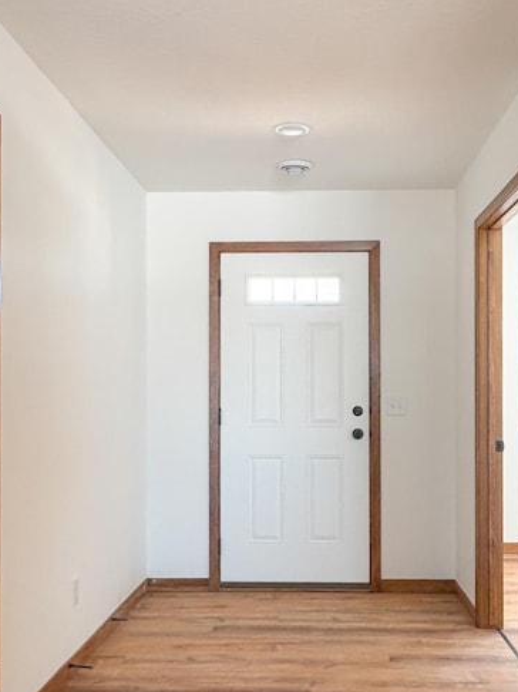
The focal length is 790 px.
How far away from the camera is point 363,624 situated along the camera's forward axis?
401 cm

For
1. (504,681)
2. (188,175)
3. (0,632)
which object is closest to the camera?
(0,632)

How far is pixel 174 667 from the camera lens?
3.38 m

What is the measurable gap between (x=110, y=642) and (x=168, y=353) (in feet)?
5.84

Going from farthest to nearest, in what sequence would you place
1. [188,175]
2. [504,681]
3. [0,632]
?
[188,175], [504,681], [0,632]

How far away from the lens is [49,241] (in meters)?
3.06

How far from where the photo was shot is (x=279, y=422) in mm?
4800

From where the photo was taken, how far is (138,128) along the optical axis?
3.66 meters

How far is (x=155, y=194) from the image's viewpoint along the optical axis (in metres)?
4.89

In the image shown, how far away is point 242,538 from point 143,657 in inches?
53.1

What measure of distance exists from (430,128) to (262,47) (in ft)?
3.87

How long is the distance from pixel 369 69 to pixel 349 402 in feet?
7.50

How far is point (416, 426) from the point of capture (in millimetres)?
4734

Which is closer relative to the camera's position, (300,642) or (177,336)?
(300,642)

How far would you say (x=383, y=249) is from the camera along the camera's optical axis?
480 centimetres

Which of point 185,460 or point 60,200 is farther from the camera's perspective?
point 185,460

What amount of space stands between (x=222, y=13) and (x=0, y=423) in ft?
4.86

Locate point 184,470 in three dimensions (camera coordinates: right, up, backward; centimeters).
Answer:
(-46, -77, -482)

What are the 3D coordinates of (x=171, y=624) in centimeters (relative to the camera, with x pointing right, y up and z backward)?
(-45, -144, -403)

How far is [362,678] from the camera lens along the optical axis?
322cm

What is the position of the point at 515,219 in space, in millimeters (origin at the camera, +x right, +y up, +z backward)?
(1871, 913, -5741)

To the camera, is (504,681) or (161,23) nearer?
(161,23)

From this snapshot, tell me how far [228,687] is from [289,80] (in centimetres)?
240
